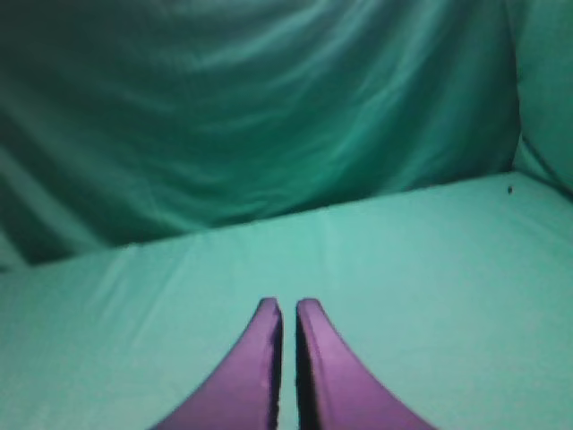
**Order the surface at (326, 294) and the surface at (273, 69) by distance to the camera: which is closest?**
The surface at (326, 294).

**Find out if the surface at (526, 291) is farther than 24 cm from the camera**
Yes.

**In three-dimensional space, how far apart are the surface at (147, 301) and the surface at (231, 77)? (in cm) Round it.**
35 cm.

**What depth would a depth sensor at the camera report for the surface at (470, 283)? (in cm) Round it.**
45 cm.

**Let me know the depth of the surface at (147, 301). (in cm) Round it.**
60 cm.

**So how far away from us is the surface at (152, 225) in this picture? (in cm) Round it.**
81 cm.

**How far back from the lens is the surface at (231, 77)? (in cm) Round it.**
68 cm.

